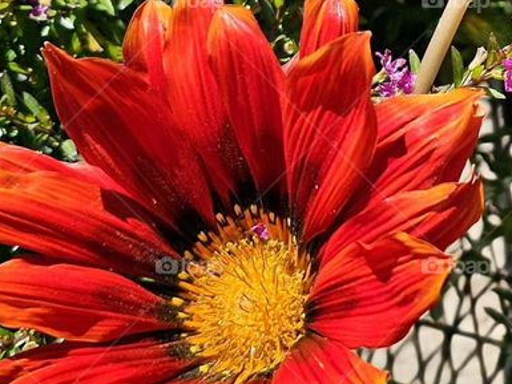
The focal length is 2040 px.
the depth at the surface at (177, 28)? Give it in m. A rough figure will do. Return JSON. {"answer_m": 0.28}
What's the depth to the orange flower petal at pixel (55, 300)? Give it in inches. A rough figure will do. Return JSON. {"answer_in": 11}
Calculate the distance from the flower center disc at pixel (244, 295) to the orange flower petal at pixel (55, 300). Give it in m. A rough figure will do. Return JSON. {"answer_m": 0.03}
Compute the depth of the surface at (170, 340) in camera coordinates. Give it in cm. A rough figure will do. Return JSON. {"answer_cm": 30}
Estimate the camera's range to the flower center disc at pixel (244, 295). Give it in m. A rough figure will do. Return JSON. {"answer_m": 0.30}
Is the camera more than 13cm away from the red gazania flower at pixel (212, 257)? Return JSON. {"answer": true}
